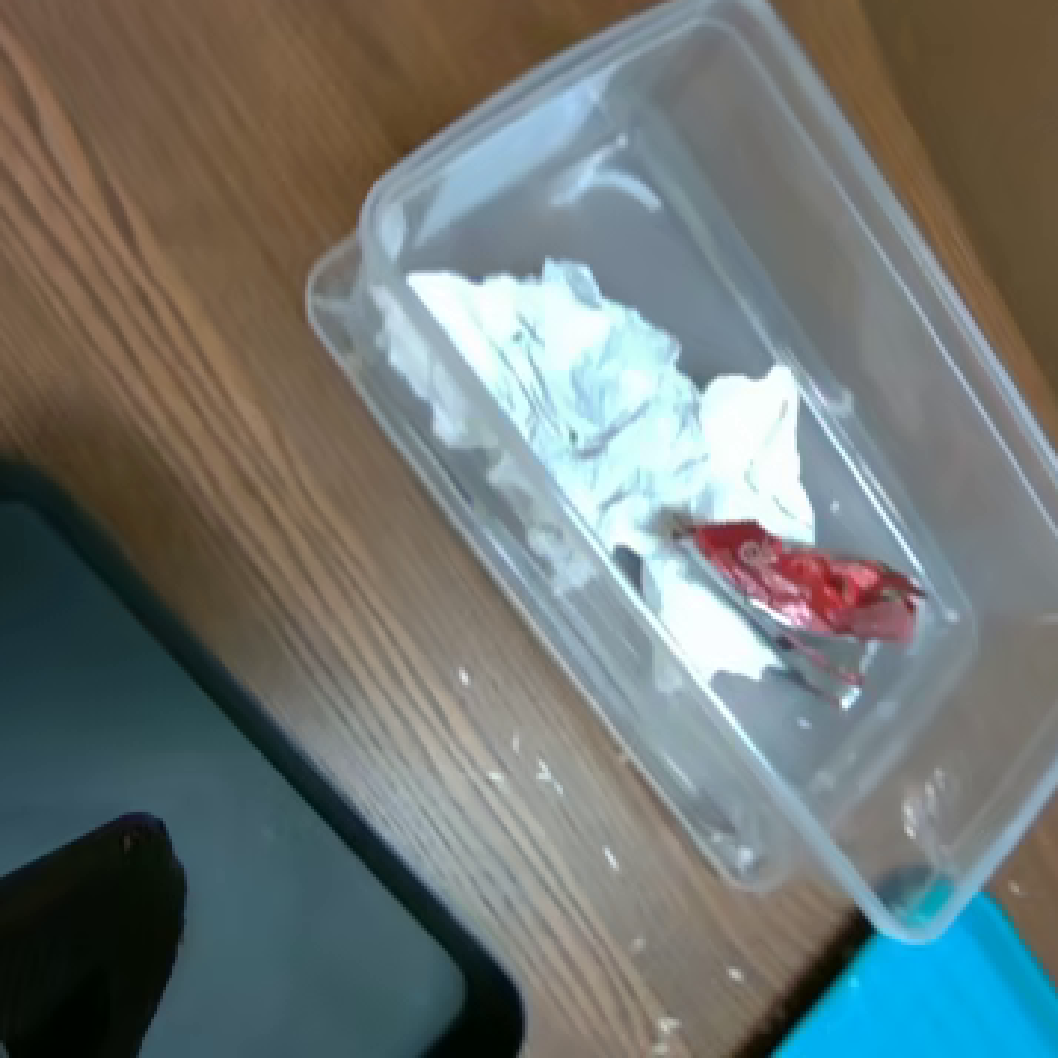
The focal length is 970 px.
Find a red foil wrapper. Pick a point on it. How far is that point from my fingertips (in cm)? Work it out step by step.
Where the fingertips would meet: at (634, 867), depth ≈ 9.5 cm
Red foil wrapper: at (822, 594), depth ≈ 41.2 cm
Forward = object depth - fingertip depth = 41.2 - 9.5 = 31.7 cm
Right of the fingertips ≈ 7.7 cm
Down from the fingertips ≈ -0.5 cm
Total distance = sqrt(forward^2 + right^2 + down^2) = sqrt(31.7^2 + 7.7^2 + (-0.5)^2) = 32.6 cm
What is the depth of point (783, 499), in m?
0.427
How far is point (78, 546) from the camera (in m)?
0.322
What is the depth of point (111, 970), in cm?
8.4
